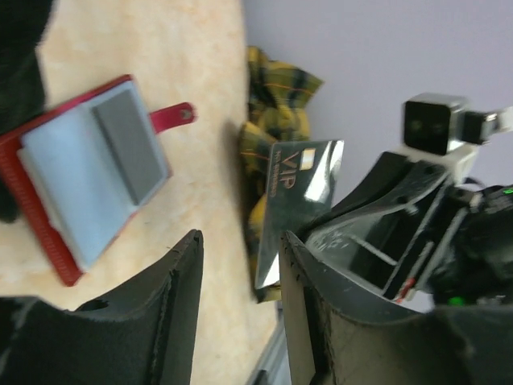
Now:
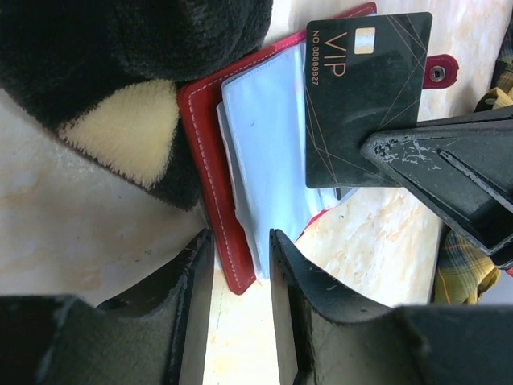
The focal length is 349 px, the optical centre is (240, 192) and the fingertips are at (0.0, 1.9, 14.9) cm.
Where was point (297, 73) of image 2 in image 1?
[81, 123]
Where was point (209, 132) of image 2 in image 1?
[20, 168]
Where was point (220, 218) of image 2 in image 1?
[41, 227]
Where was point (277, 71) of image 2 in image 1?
[65, 124]
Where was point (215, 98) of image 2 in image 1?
[19, 145]
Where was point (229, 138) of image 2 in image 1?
[36, 171]
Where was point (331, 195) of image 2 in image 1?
[130, 203]
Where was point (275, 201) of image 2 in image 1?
[83, 211]
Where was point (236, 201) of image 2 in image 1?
[50, 215]
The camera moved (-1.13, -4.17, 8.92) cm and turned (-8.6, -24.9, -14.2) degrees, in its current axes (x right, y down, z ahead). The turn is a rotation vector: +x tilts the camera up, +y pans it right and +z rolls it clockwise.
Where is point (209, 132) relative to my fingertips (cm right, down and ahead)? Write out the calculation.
In image 1: (20, 168)
Lens distortion: small
With the camera's turn undone = (20, 168) rotated by (8.6, 24.9, 14.2) degrees = (207, 92)
Disparity in y = 92 - 132 = -40 px
Pixels from centre = 92 - 192 = -100 px
Depth = (focal length · move down - pixels from centre · move ahead) / disparity = (349 · (-4.17) - (-100) · 8.92) / (-40) = (-1455.33 - (-892)) / (-40) = -563.33 / (-40) = 14.1 cm
Right of the camera = (x - centre x) · depth / focal length = (209 - 240) · 14.1 / 349 = -1.3 cm
Down from the camera = (y - centre y) · depth / focal length = (132 - 192) · 14.1 / 349 = -2.4 cm
Offset = (right, down, depth) - fingertips = (-1.3, -2.4, 14.1) - (0.0, 1.9, 14.9) = (-1.3, -4.3, -0.8) cm
Between the fingers? no
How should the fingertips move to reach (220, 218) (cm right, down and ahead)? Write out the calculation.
In image 1: (41, 227)
Lens distortion: small
With the camera's turn undone = (41, 227) rotated by (8.6, 24.9, 14.2) degrees = (213, 147)
Disparity in y = 147 - 218 = -71 px
Pixels from centre = 147 - 192 = -45 px
Depth = (focal length · move down - pixels from centre · move ahead) / disparity = (349 · (-4.17) - (-45) · 8.92) / (-71) = (-1455.33 - (-401.4)) / (-71) = -1053.93 / (-71) = 14.8 cm
Right of the camera = (x - centre x) · depth / focal length = (220 - 240) · 14.8 / 349 = -0.8 cm
Down from the camera = (y - centre y) · depth / focal length = (218 - 192) · 14.8 / 349 = 1.1 cm
Offset = (right, down, depth) - fingertips = (-0.8, 1.1, 14.8) - (0.0, 1.9, 14.9) = (-0.8, -0.8, -0.1) cm
Between the fingers? maybe
